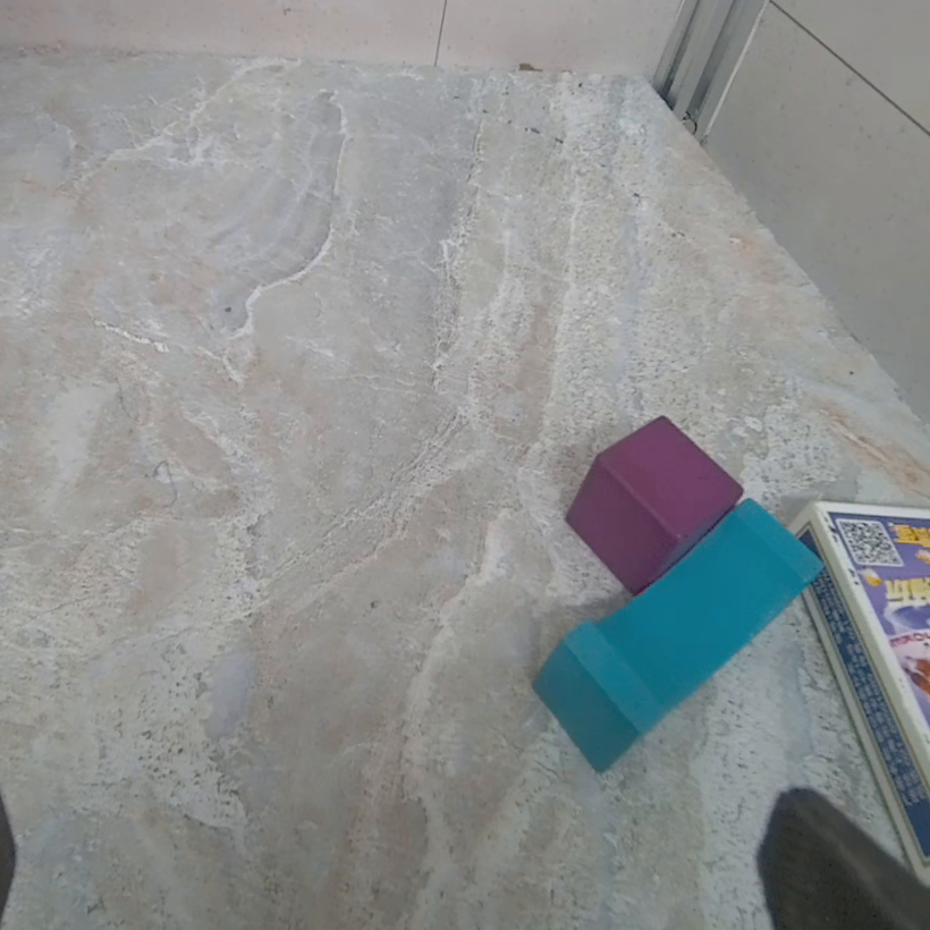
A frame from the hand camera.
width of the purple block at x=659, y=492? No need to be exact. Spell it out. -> Four centimetres
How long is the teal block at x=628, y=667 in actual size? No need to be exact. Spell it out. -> Eight centimetres
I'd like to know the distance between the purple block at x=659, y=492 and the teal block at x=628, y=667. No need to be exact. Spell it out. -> Five centimetres
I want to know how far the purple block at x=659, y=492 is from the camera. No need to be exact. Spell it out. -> Twenty-one centimetres
